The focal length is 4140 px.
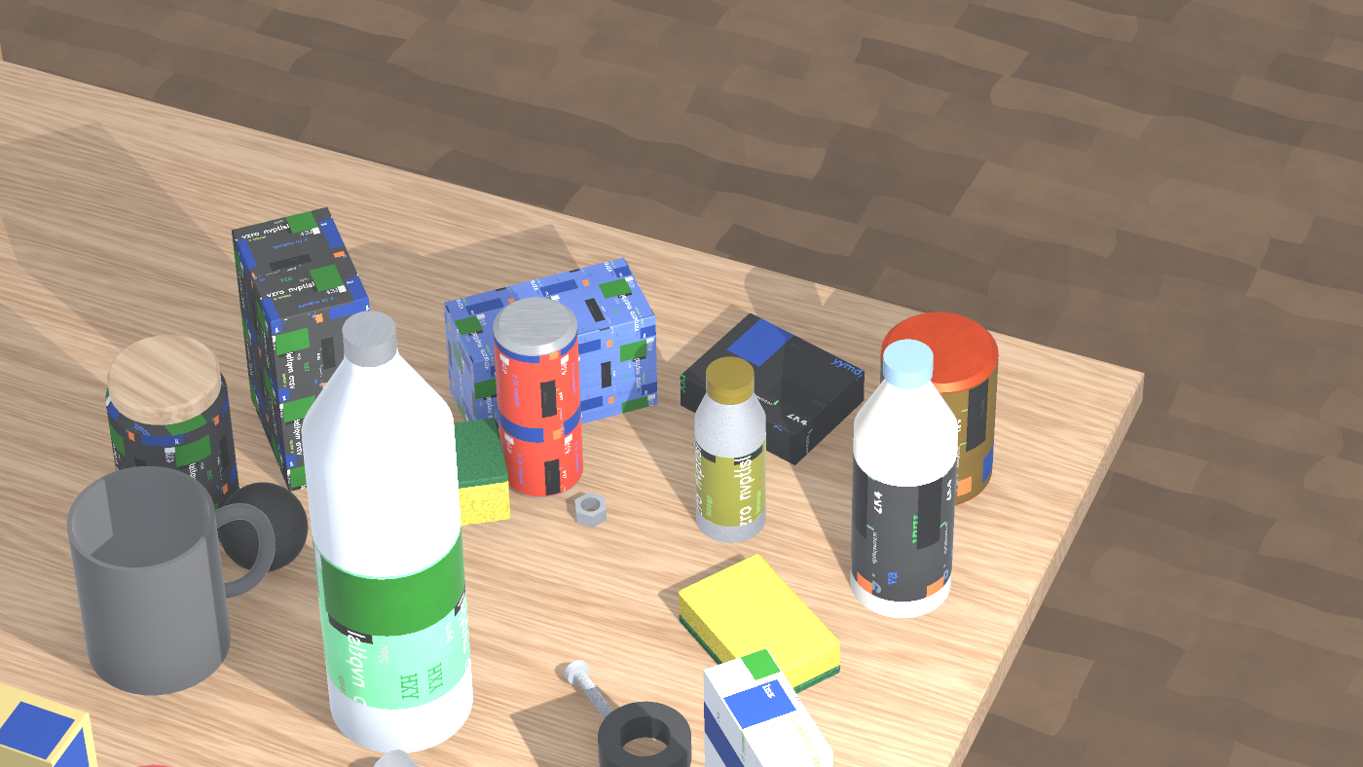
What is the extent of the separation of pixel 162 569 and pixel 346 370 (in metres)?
0.217

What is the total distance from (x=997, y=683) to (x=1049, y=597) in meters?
1.270

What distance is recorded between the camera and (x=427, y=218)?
9.425 feet

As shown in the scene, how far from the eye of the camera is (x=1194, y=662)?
3.776 meters

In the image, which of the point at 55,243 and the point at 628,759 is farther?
the point at 55,243

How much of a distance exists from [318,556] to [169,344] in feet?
0.761

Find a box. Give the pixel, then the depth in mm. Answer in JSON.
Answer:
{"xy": [785, 384], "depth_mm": 2705}

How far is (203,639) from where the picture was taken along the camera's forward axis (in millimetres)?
2541

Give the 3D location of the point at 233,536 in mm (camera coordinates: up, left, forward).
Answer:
(-96, 281, 2595)

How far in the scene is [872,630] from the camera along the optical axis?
2.585m

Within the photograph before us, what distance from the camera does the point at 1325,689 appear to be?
12.302 ft

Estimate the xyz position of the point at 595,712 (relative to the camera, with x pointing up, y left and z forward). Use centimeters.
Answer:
(-20.2, 5.3, 253.8)

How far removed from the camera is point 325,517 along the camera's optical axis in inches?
94.24

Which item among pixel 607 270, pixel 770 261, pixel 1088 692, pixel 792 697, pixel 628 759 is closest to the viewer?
pixel 792 697

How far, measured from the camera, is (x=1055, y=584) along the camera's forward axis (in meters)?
3.849

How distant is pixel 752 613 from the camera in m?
2.559

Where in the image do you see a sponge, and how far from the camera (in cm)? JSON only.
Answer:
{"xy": [757, 621], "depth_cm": 255.4}

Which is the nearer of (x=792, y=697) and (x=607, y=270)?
(x=792, y=697)

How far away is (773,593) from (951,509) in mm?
123
